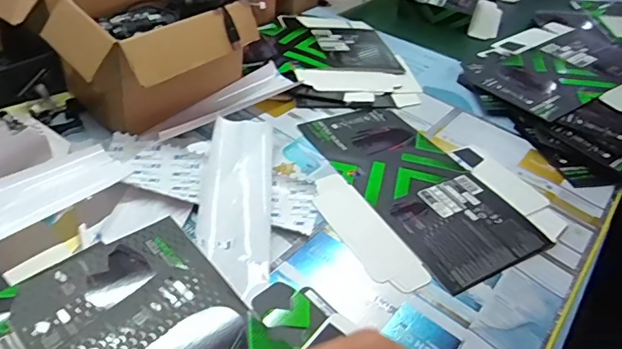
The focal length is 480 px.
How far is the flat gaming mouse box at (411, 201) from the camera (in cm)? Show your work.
Edge pixels: (326, 219), (550, 221)
Actual size ≈ 32.5 cm
Size in pixels = √((550 - 326)² + (221 - 219)²) = 224 px
Depth = focal length × actual size / size in pixels = 480 × 32.5 / 224 = 69.6 cm
